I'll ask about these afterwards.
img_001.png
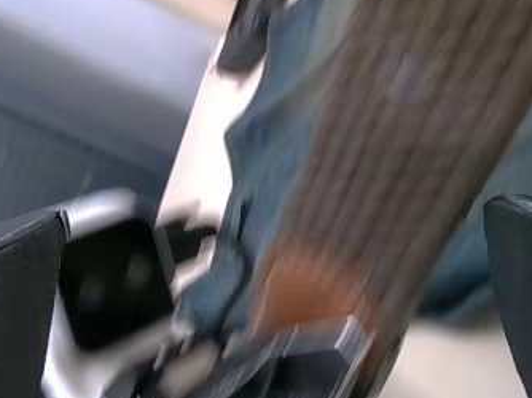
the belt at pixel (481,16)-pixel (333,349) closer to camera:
the belt at pixel (481,16)
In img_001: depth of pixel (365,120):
12.2 centimeters
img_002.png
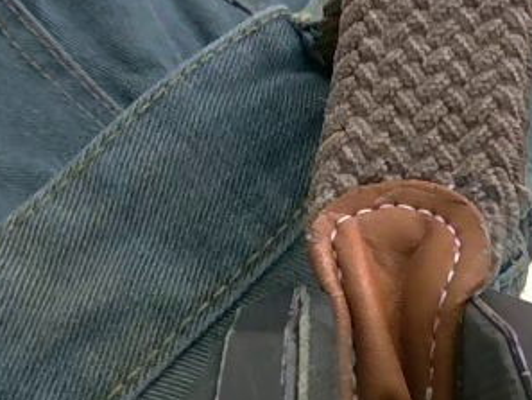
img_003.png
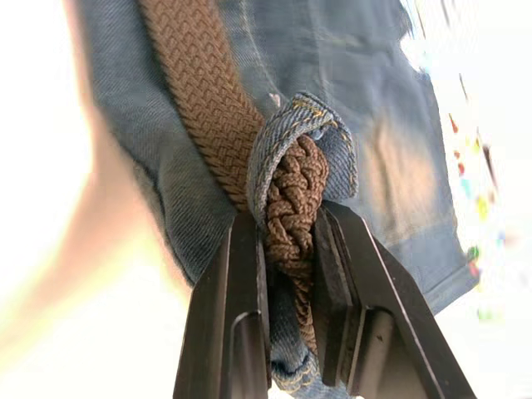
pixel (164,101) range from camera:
11.7 centimeters
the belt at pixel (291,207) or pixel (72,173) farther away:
pixel (72,173)
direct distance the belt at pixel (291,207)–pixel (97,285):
7.6 centimeters
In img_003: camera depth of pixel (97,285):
10.8 centimeters
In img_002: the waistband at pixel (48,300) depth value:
14.6 centimeters
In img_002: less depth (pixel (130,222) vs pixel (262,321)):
pixel (262,321)
